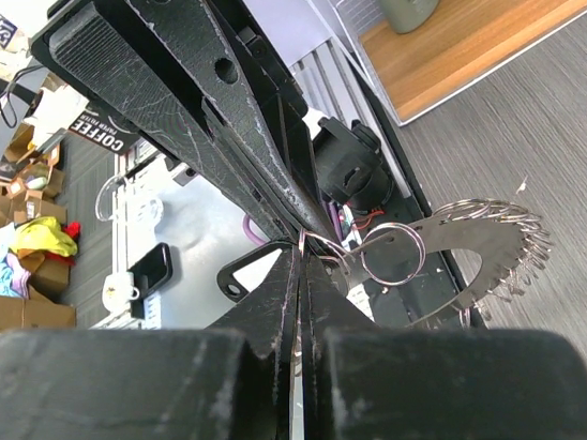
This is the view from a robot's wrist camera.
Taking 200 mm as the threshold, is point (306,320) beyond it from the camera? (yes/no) no
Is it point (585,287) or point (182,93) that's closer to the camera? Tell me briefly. Point (182,93) is closer to the camera.
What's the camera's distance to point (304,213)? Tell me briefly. Its depth is about 156 mm.
